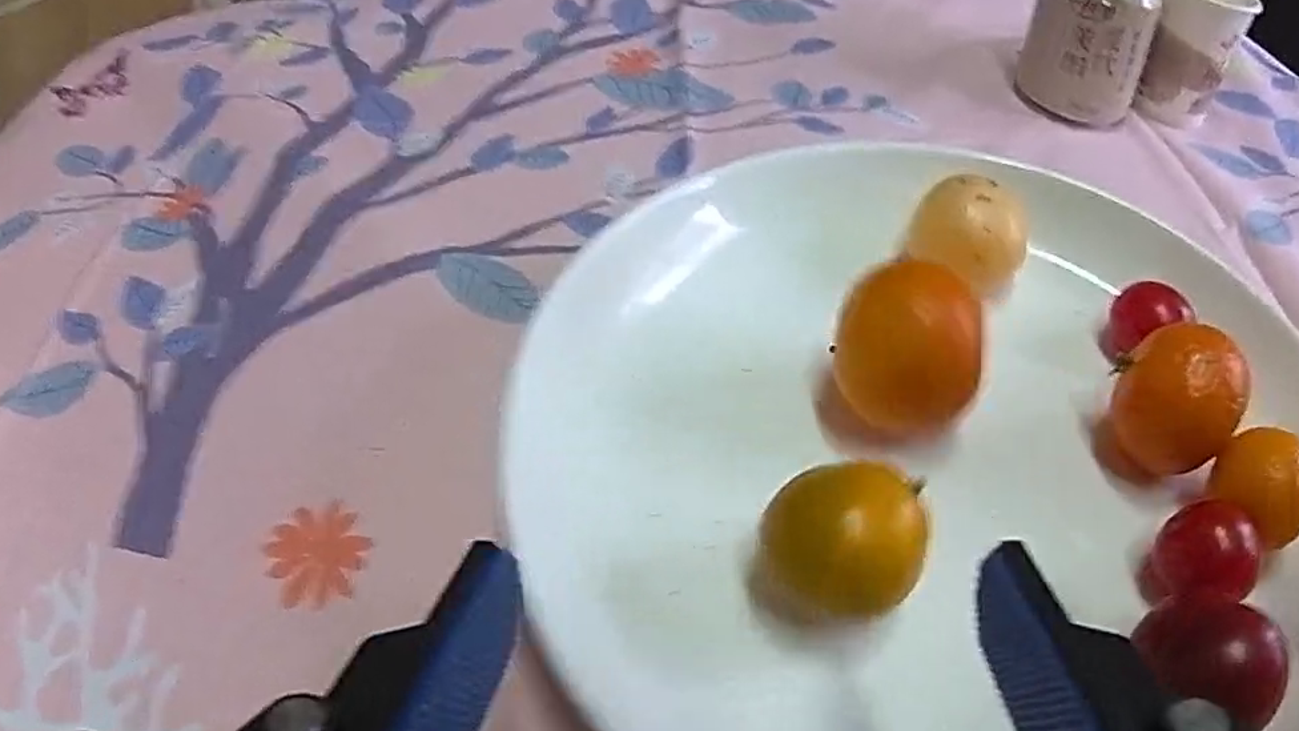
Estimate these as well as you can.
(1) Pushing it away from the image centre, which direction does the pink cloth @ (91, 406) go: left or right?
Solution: Left.
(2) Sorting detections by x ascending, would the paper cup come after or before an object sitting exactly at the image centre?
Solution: After.
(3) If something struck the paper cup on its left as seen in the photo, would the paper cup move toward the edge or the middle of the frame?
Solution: The edge.
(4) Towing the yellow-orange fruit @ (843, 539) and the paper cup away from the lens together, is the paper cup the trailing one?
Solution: No.
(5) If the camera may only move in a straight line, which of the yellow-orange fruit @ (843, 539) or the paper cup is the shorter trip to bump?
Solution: The yellow-orange fruit.
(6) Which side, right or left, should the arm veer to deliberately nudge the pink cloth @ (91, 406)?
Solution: Left.
